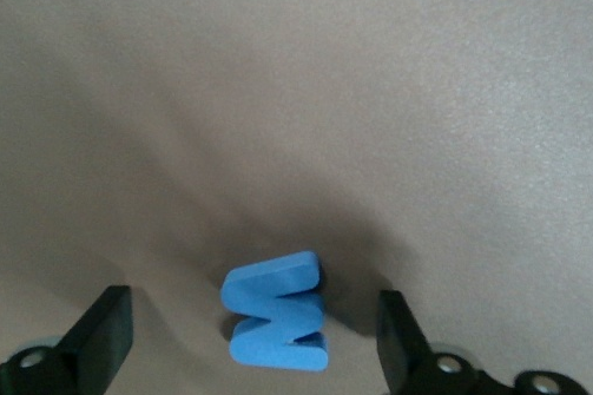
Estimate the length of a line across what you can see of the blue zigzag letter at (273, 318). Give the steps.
True size: about 3.5 cm
Opposite edges: (268, 261), (278, 366)
Size in the image = sqrt((278 - 268)^2 + (366 - 261)^2) = 105 px
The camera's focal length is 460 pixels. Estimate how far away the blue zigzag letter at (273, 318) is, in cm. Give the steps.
Distance = focal length * true size / size in the image = 460 * 3.5 / 105 = 15.3 cm
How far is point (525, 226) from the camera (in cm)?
13.9
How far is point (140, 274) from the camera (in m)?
0.149
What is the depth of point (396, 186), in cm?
13.8
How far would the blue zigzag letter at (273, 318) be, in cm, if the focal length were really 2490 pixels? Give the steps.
Distance = focal length * true size / size in the image = 2490 * 3.5 / 105 = 83.0 cm
